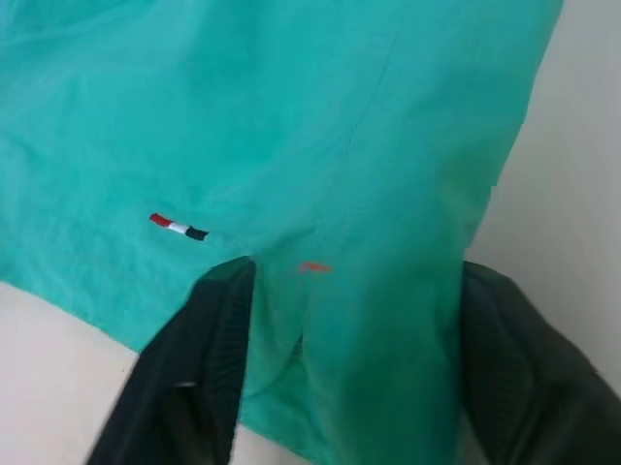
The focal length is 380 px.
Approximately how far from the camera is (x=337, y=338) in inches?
3.10

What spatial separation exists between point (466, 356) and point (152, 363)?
2.29 inches

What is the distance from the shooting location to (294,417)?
0.092m

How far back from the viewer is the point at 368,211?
0.084 meters

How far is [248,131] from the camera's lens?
0.404 ft

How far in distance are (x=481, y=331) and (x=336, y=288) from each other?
1.16 inches

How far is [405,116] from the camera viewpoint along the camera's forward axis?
0.087 metres

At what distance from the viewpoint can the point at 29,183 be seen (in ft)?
0.583

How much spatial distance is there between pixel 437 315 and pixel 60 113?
18.2 centimetres

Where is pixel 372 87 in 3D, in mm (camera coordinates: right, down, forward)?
(15, -37, 95)

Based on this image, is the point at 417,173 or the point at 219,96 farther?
the point at 219,96

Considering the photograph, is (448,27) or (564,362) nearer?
(564,362)

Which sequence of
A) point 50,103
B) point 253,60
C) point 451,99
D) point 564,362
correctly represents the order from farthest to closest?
point 50,103 > point 253,60 > point 451,99 > point 564,362

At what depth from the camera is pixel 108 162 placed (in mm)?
156

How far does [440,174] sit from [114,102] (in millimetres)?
136

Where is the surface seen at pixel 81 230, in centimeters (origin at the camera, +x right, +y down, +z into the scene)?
(-9.6, -0.2, 16.0)

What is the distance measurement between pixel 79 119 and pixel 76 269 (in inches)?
2.58

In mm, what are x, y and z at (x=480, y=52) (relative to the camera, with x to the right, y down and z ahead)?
(38, -41, 84)

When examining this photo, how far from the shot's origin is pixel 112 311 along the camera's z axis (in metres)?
0.144

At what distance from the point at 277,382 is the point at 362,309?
0.034 metres

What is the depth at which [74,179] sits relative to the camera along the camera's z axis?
0.165m

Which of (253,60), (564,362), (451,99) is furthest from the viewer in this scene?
(253,60)

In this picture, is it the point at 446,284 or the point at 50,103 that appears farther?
the point at 50,103
